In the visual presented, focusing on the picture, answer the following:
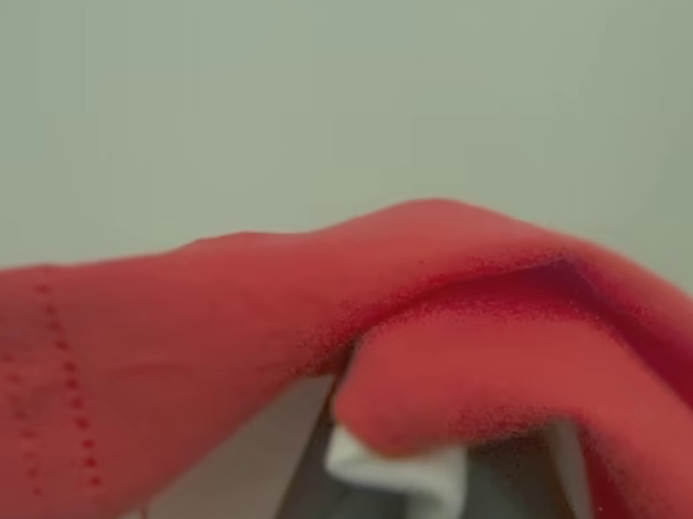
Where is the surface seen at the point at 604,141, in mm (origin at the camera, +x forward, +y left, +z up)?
(565, -182, 86)

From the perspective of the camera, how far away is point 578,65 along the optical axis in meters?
0.532

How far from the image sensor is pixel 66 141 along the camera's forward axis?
431mm

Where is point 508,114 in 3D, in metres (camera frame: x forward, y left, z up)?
(0.524, -0.105, 0.096)

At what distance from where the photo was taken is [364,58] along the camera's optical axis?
0.473m

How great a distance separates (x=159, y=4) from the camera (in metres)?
0.422

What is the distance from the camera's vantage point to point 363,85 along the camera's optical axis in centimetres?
47.8

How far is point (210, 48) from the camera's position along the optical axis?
0.439 metres

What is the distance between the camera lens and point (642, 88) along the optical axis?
1.845ft

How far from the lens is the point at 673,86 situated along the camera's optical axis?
57.4 centimetres

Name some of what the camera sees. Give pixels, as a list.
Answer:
- red garment (515, 331)
